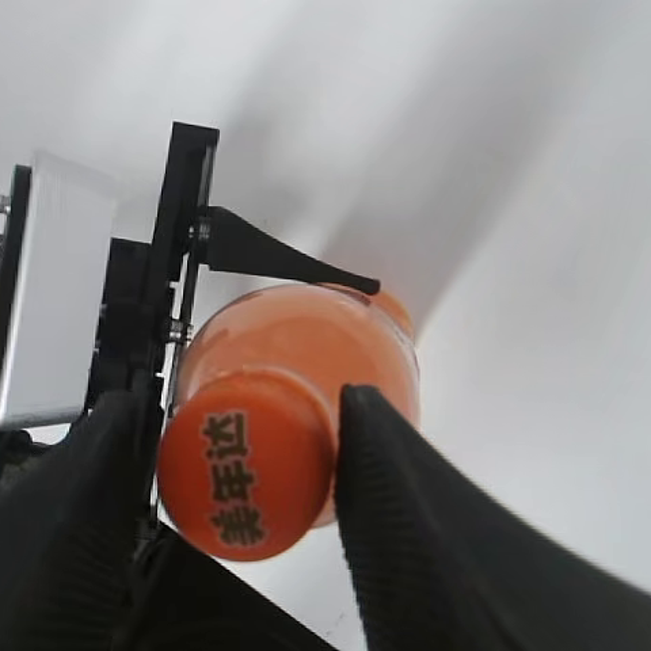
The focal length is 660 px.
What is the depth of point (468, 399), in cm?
32.4
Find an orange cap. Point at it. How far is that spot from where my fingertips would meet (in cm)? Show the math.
Where the fingertips would meet: at (239, 439), depth ≈ 12.1 cm
Orange cap: at (247, 455), depth ≈ 10.7 cm
Forward = object depth - fingertip depth = 10.7 - 12.1 = -1.4 cm
Right of the fingertips ≈ 0.1 cm
Down from the fingertips ≈ -0.1 cm
Total distance = √(forward² + right² + down²) = √((-1.4)² + 0.1² + (-0.1)²) = 1.4 cm
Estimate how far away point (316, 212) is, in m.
0.341
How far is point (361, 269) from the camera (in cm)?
33.6
